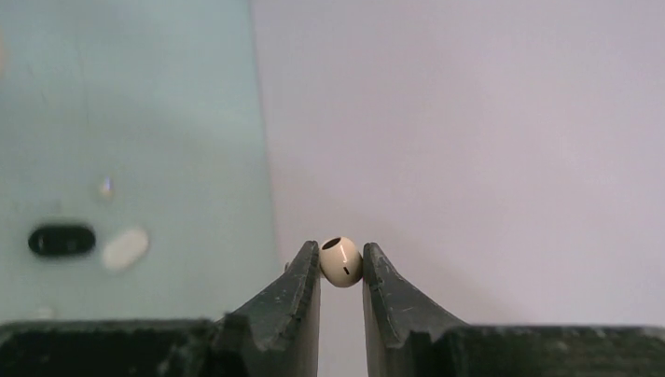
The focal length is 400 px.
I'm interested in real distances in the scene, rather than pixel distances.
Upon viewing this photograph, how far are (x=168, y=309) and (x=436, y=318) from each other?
550 millimetres

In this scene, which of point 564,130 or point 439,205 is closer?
point 564,130

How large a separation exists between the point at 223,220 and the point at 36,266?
29.3 cm

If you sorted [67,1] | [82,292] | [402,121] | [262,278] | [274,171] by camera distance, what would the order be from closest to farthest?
[82,292] → [67,1] → [402,121] → [262,278] → [274,171]

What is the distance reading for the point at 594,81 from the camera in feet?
1.95

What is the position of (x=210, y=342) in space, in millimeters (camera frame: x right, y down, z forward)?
(-11, 13, 34)

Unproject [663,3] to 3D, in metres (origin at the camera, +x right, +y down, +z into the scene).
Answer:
(0.470, -0.263, 0.559)

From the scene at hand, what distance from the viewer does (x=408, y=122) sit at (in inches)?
28.45

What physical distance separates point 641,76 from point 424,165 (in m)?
0.34

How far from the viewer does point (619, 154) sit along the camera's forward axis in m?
0.57

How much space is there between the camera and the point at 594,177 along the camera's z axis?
1.929 feet

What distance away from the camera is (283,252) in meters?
0.85

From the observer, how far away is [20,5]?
44.9 centimetres

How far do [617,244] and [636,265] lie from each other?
38 mm

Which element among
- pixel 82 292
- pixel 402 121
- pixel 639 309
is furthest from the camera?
pixel 402 121

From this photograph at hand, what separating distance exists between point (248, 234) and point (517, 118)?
501 mm

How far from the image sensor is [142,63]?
0.59m

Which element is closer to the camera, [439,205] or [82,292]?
[82,292]

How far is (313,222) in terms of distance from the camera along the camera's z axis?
2.635ft

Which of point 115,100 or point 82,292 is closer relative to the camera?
point 82,292

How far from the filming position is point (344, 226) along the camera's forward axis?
0.77m

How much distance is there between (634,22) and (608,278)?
376 millimetres

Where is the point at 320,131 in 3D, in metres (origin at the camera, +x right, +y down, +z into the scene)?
(-0.024, -0.113, 0.802)
